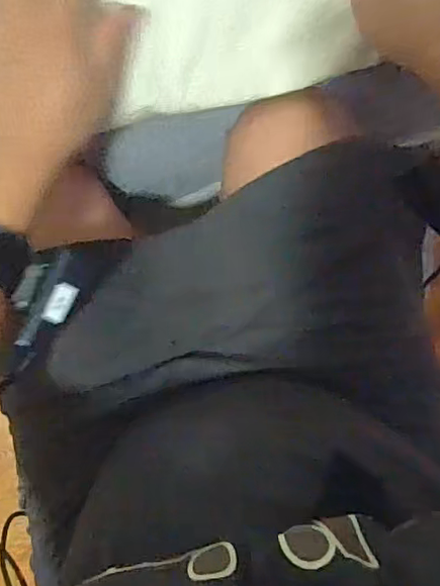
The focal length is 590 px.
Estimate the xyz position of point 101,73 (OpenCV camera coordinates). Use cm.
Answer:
(-7.9, -14.2, 37.6)

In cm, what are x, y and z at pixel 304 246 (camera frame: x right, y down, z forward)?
(6.1, -3.6, 47.3)

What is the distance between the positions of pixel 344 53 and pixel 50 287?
0.896 ft

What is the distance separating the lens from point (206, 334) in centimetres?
47.9

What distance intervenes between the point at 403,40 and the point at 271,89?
9.6cm

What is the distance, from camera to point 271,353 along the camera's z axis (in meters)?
0.474

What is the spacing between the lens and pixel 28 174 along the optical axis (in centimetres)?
34.9

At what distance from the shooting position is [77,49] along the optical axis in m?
0.367

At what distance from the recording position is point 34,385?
44.9cm

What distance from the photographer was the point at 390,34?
405mm

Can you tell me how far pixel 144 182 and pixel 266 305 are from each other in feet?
0.575

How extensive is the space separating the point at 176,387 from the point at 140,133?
0.778ft

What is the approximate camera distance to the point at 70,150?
0.365 m

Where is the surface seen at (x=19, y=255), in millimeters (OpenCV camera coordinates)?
(-126, -24, 352)

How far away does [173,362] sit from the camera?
18.56 inches

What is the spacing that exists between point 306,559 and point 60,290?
21.0cm

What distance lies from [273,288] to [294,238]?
0.137 ft

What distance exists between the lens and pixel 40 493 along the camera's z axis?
46.7 centimetres
